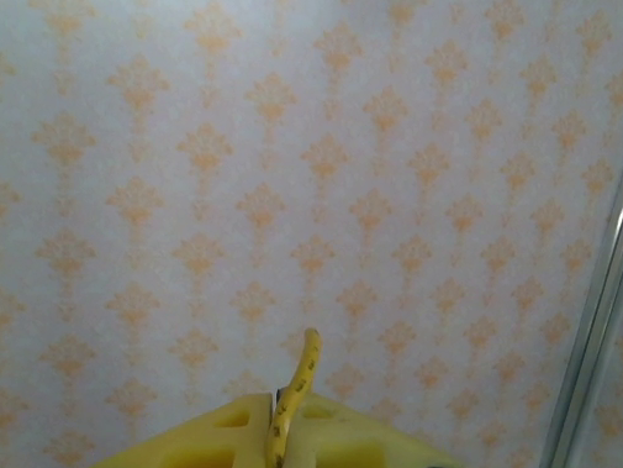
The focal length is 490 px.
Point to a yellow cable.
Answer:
(302,363)

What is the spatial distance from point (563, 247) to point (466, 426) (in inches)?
12.51

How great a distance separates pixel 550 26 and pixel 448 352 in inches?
18.17

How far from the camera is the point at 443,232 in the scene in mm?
668

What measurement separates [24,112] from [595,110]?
0.718 meters

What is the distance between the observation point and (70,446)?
0.563 metres

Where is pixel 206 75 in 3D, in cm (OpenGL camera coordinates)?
(-11.1, 16.7, -50.6)

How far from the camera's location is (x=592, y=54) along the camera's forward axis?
66.9cm

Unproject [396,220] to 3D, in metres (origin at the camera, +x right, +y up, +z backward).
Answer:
(0.109, 0.017, -0.638)

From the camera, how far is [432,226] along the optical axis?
2.165ft

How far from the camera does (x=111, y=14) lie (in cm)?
45.7

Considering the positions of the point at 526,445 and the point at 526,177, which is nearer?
the point at 526,177

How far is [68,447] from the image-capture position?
0.562 m

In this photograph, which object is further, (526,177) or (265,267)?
(526,177)

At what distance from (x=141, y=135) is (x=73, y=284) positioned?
180 millimetres

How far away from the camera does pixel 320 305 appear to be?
0.634m

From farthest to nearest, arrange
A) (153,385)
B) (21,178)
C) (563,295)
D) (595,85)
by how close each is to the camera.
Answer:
(563,295) > (595,85) > (153,385) > (21,178)

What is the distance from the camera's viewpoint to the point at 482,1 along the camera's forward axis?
0.593 meters
